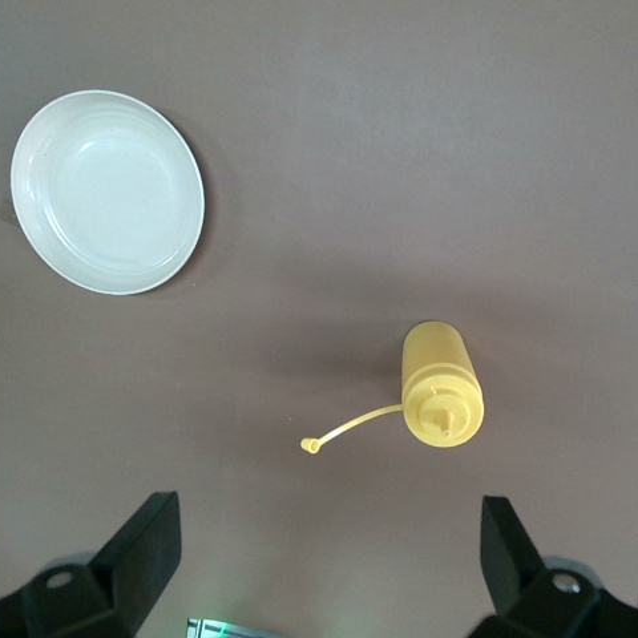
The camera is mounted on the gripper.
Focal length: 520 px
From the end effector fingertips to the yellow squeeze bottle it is 23.2 cm.
